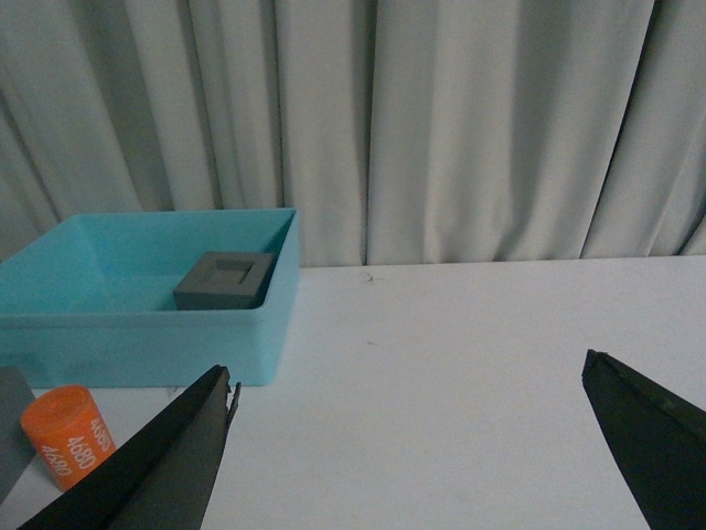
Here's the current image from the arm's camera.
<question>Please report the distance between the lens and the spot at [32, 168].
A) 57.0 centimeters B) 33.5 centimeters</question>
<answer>A</answer>
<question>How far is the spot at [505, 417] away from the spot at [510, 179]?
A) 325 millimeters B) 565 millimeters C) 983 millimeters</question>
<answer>A</answer>
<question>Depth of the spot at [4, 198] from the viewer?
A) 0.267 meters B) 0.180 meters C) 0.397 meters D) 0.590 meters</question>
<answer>D</answer>
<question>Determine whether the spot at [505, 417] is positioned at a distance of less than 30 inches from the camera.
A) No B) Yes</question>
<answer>B</answer>
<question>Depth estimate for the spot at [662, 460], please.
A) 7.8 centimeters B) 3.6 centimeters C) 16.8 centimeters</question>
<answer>A</answer>
